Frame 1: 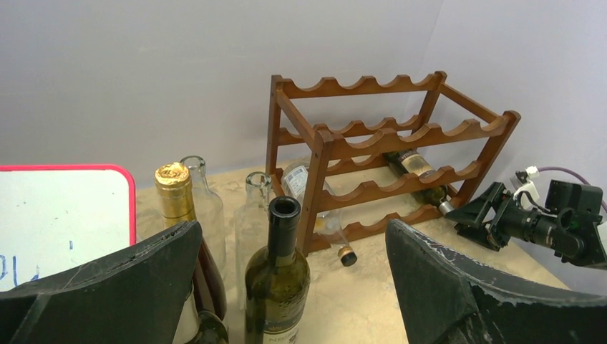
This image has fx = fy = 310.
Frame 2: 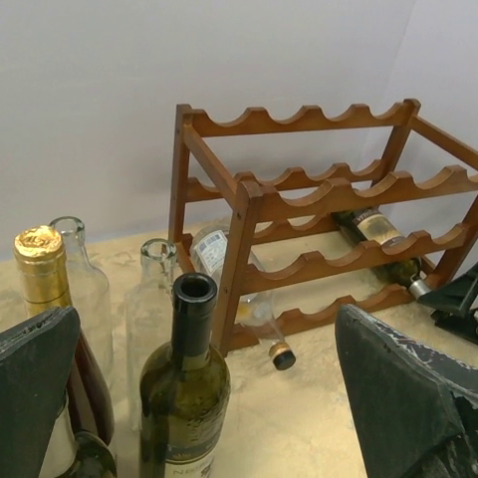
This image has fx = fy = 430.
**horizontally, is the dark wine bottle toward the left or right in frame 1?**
Left.

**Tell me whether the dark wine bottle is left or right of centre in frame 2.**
Left.

